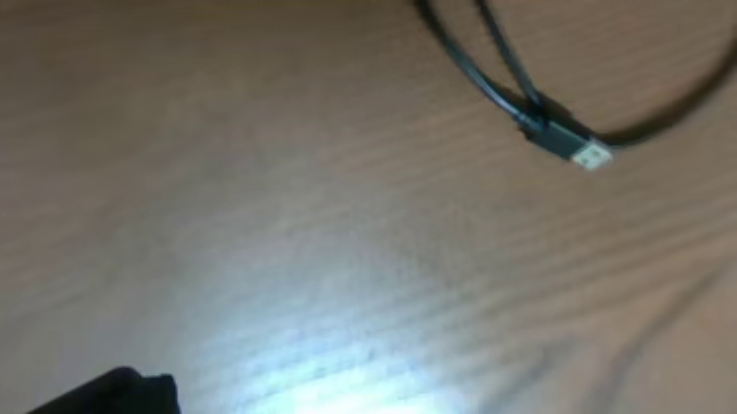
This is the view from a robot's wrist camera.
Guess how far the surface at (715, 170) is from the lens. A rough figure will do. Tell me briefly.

Maybe 264 mm.

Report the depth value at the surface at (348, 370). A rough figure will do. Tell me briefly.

240 mm.

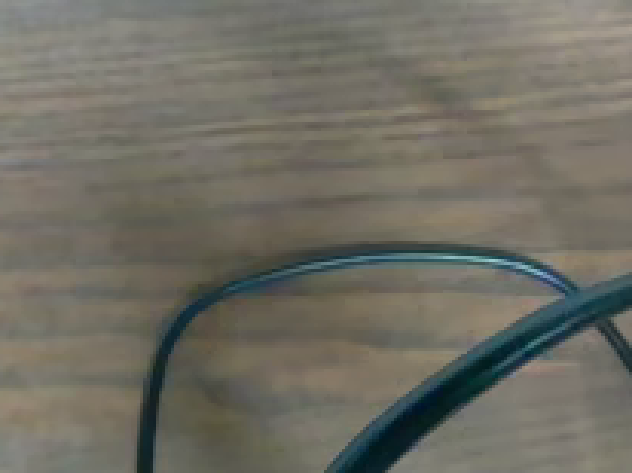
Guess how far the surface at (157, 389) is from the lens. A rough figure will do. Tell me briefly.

Maybe 278 mm.

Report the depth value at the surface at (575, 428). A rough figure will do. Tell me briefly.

286 mm.

